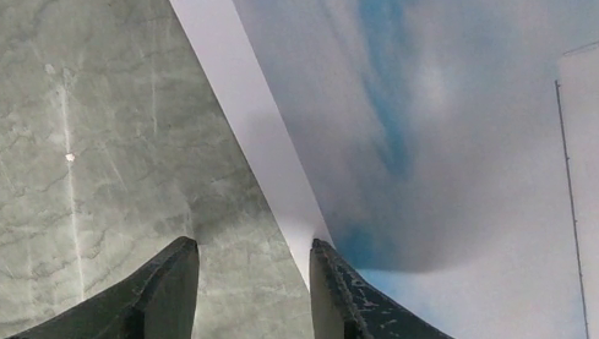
how far away is the surface at column 54, row 49 from the camera in this shot
[cm] No need to be exact. Leave out the unit. 13
How far back from the lens is the surface at column 98, row 302 in cm? No need to be exact. Leave out the unit. 9
Measure the surface at column 436, row 116 to the surface at column 71, row 23, straight line. [cm] No need to be exact. Leave out the unit. 9
How far is it from the surface at column 370, row 107 over to the surface at column 98, row 302 in cm? No need to be exact. Leave out the unit. 7
Give me the range from the camera to the surface at column 436, row 116. [cm] No need to be exact. Leave out the unit. 13
I need to know which of the surface at column 533, row 37 and the surface at column 226, row 171 is farther from the camera. surface at column 226, row 171
